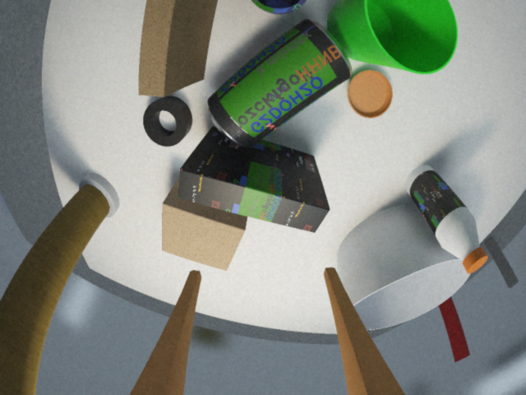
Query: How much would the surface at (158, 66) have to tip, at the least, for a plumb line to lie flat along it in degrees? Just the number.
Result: 90
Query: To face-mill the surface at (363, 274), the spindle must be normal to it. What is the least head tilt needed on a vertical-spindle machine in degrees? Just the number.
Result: 86
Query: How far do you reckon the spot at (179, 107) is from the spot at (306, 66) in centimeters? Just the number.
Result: 14
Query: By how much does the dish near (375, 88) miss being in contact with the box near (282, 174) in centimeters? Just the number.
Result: 7
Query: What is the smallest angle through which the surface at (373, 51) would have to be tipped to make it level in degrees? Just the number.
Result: 90
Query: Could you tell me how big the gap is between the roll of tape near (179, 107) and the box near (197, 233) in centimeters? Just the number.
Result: 5
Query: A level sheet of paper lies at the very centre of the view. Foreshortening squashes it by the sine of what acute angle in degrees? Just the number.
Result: 52
